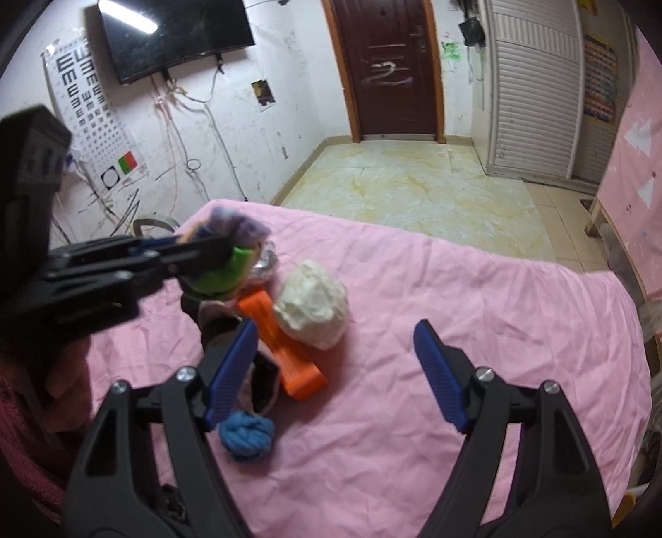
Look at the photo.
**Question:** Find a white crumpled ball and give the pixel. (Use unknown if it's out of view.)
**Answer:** (313, 308)

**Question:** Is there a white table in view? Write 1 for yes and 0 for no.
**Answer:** 0

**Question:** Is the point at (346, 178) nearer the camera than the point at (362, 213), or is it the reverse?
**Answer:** The point at (362, 213)

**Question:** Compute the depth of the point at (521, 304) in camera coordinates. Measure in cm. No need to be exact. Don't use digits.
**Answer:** Fifteen centimetres

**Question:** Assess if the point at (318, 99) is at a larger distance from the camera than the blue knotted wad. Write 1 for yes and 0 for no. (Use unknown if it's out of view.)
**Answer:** 1

